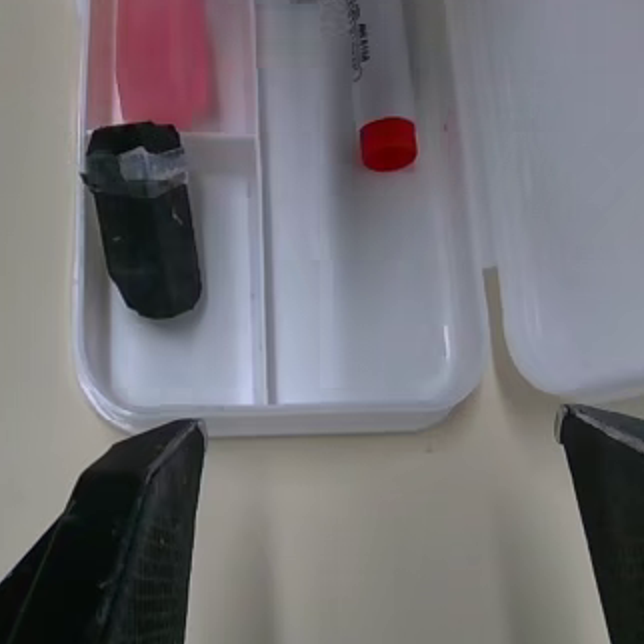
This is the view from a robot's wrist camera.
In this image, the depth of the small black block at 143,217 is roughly 15.6 cm.
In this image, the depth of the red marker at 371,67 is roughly 18.6 cm.
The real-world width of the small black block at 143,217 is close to 1.8 cm.
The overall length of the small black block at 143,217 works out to 3.9 cm.
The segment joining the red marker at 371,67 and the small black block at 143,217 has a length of 6.9 cm.
